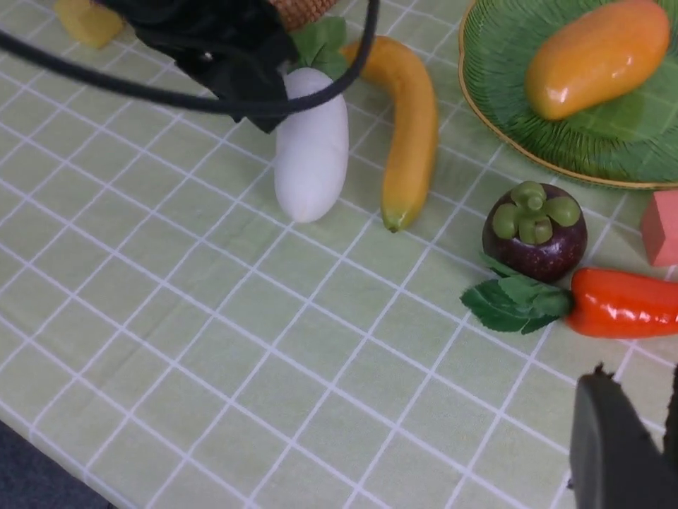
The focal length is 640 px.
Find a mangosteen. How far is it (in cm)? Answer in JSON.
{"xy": [535, 228], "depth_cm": 37.3}
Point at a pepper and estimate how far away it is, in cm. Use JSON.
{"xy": [620, 305], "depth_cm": 37.3}
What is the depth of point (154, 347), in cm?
42.2
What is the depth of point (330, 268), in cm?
44.1
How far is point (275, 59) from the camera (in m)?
0.33
